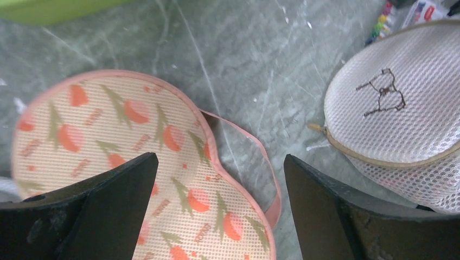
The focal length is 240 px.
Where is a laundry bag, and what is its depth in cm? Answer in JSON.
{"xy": [112, 115], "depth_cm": 23.8}
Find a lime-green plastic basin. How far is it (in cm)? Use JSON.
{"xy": [29, 12], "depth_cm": 22.4}
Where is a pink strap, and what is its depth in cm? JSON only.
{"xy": [273, 211], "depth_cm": 28.9}
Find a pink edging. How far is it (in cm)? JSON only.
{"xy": [104, 73], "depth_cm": 23.0}
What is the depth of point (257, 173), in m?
0.29
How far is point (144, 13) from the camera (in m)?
0.29
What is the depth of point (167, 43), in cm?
29.0
